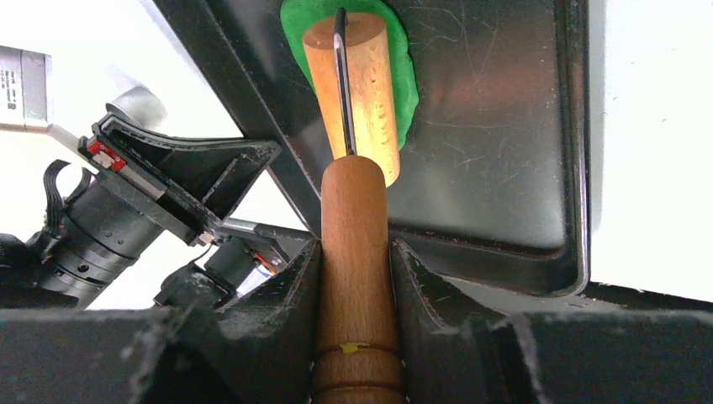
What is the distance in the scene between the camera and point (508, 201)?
0.752ft

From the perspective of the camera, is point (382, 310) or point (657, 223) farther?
point (657, 223)

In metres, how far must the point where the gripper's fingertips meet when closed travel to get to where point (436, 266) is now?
0.169

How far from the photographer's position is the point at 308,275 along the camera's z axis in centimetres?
10.8

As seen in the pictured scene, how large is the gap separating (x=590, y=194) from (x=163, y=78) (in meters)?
0.368

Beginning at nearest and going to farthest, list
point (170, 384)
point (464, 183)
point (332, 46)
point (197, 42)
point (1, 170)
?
point (170, 384) → point (332, 46) → point (464, 183) → point (197, 42) → point (1, 170)

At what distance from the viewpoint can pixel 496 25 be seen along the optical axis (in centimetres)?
16.0

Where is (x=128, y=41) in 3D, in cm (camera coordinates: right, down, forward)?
(-21.5, -14.9, 33.2)

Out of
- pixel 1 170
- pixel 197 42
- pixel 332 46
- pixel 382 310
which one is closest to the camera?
pixel 382 310

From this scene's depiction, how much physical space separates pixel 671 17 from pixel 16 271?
1.096 feet

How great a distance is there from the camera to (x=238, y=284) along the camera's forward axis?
541 millimetres

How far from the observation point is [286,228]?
0.456m

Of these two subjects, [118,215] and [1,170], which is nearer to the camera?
[118,215]

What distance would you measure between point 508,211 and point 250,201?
316 mm

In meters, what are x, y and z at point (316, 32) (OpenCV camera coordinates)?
(-0.020, -0.079, 0.167)

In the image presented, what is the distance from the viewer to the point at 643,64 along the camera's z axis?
14.1cm

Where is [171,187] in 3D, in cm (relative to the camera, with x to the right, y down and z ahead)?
(-12.7, -1.0, 24.4)

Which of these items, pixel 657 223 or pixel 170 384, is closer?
pixel 170 384

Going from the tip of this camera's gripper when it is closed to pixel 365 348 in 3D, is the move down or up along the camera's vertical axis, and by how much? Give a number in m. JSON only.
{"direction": "down", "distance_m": 0.023}

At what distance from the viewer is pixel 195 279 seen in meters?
0.500

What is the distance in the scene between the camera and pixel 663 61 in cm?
13.7

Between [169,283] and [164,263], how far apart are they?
33.1 cm

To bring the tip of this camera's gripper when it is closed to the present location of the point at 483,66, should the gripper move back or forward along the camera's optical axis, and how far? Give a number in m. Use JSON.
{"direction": "forward", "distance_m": 0.027}

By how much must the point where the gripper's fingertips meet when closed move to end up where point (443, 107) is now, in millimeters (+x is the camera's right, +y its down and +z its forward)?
(48, -72, 55)

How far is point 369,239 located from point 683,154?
14.5 cm

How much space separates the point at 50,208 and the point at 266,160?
143mm

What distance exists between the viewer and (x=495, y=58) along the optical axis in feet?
0.559
